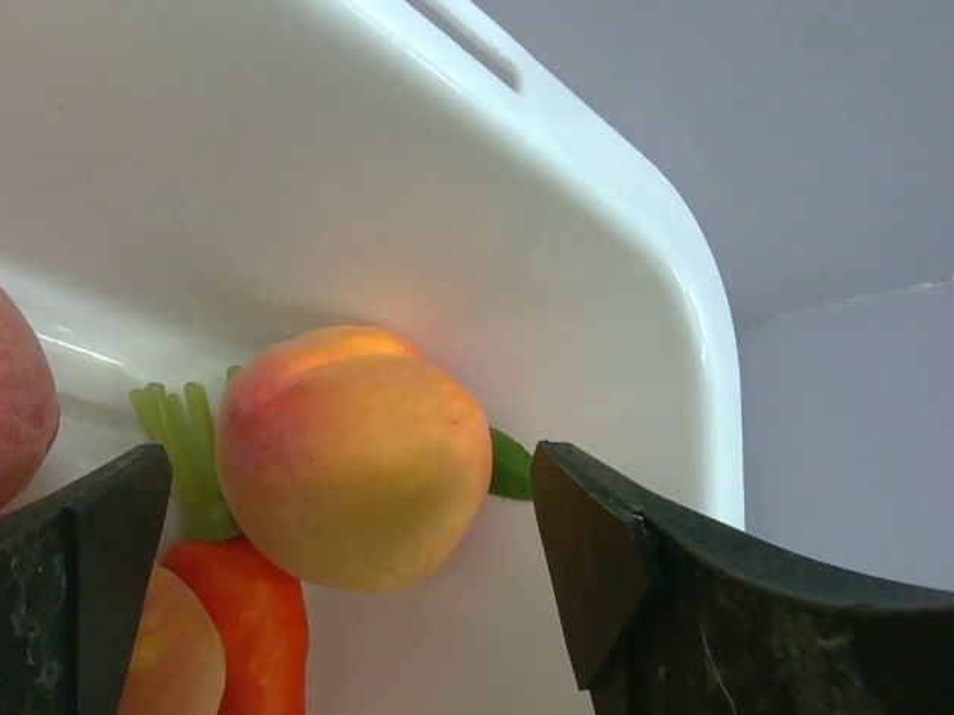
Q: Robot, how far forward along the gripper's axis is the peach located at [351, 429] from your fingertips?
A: about 1.1 cm
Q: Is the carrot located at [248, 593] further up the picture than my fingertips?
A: nope
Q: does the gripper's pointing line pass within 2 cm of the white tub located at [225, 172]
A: nope
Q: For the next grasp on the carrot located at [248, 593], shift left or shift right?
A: left
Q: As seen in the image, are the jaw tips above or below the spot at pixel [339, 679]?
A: above
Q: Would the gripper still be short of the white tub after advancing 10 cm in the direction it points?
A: nope
